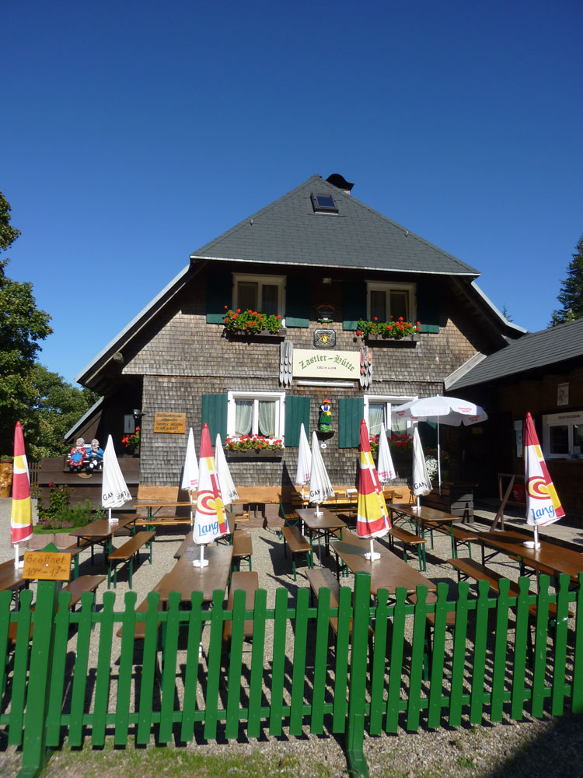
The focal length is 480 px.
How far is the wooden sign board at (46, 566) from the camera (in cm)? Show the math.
Endpoints: (23, 565), (70, 567)
Real size ≈ 34.2 cm
Size in pixels = √((70 − 23)² + (567 − 565)²) = 47 px
Distance = focal length × real size ÷ size in pixels = 480 × 34.2 ÷ 47 = 349.3 cm
